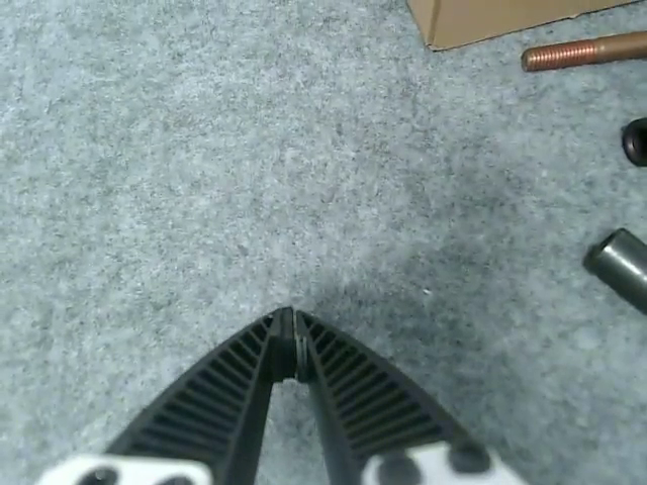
Say the depth of the spot at (538, 116). -> 187 millimetres.
What's the camera depth reading for the spot at (158, 333)? -> 163 millimetres.
Find the distance between the spot at (319, 119) and the camera. -> 192 millimetres.
Depth to the spot at (637, 186), please. -> 174 millimetres.
